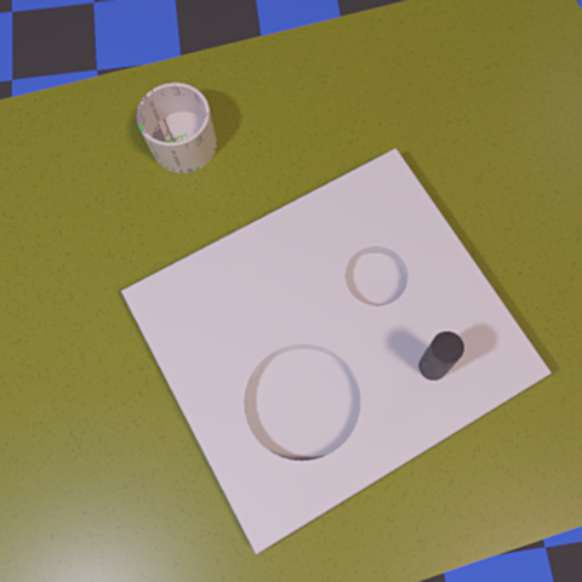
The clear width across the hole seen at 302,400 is 2.0 inches.
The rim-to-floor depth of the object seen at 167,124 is 0.9 inches.
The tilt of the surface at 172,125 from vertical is 90 degrees.
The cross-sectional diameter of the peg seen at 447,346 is 0.5 inches.
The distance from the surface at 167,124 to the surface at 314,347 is 5.6 inches.
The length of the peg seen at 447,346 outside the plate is 1.5 inches.
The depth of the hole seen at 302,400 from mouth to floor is 0.4 inches.
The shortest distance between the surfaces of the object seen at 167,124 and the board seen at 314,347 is 1.8 inches.
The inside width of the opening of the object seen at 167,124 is 1.3 inches.
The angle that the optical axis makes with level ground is 72 degrees.
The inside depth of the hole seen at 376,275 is 0.4 inches.
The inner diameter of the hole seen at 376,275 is 1.2 inches.
